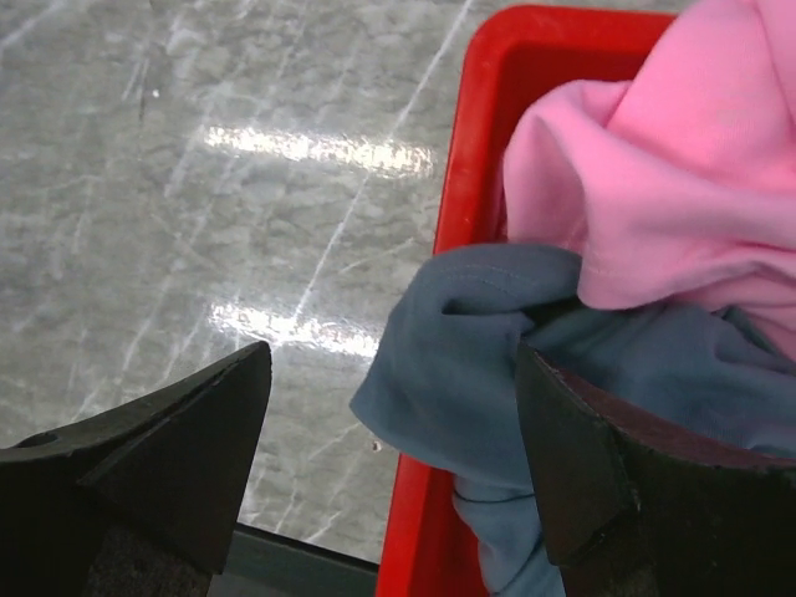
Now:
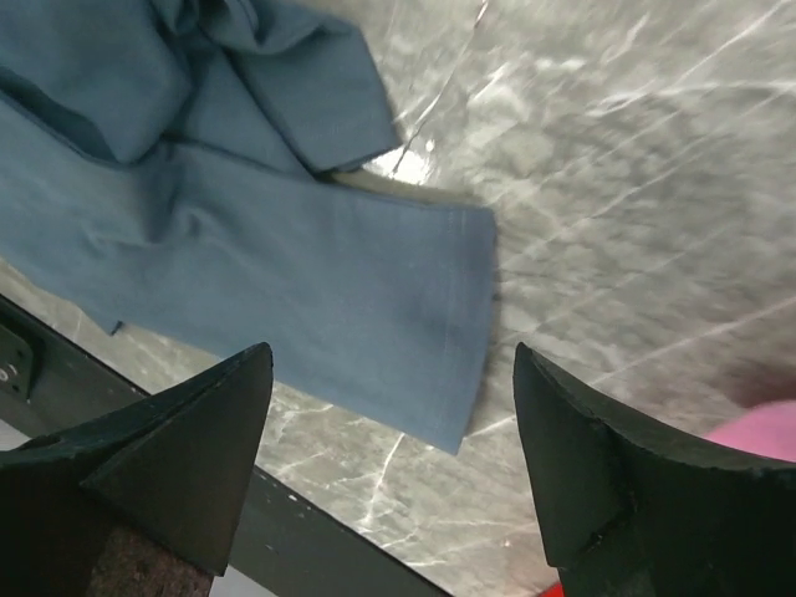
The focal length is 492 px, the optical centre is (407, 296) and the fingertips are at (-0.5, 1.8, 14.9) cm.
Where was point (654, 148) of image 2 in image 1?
[287, 16]
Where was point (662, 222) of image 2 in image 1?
[318, 60]
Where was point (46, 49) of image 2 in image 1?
out of view
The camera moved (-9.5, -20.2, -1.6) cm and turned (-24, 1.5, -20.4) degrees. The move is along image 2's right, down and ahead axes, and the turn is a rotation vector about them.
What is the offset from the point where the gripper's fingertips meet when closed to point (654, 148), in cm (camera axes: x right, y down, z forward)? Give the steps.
In image 1: (287, 16)
Lens distortion: small
With the camera's turn undone = (287, 16) rotated by (24, -1.5, 20.4) degrees = (418, -419)
Parallax in y = -419 - 148 = -567 px
Pixels from centre = -419 - 296 = -715 px
Depth = (focal length * move down - pixels from centre * move ahead) / parallax = (492 * (-20.2) - (-715) * (-1.6)) / (-567) = (-9938.4 - 1144) / (-567) = -11082.4 / (-567) = 19.5 cm
Right of the camera ≈ 9.9 cm
Down from the camera ≈ -6.0 cm
From the fingertips = (right, down, depth) - fingertips = (9.9, -6.0, 19.5) - (-0.5, 1.8, 14.9) = (10.4, -7.8, 4.6) cm
If I closed now, would that point be between the fingertips? no
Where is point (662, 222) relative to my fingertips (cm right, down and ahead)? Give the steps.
In image 1: (318, 60)
Lens distortion: small
With the camera's turn undone = (318, 60) rotated by (24, -1.5, 20.4) degrees = (437, -310)
Parallax in y = -310 - 222 = -532 px
Pixels from centre = -310 - 296 = -606 px
Depth = (focal length * move down - pixels from centre * move ahead) / parallax = (492 * (-20.2) - (-606) * (-1.6)) / (-532) = (-9938.4 - 969.6) / (-532) = -10908 / (-532) = 20.5 cm
Right of the camera = (x - centre x) * depth / focal length = (662 - 407) * 20.5 / 492 = 10.6 cm
Down from the camera = (y - centre y) * depth / focal length = (222 - 296) * 20.5 / 492 = -3.1 cm
From the fingertips = (right, down, depth) - fingertips = (10.6, -3.1, 20.5) - (-0.5, 1.8, 14.9) = (11.1, -4.9, 5.6) cm
If I closed now, would that point be between the fingertips? no
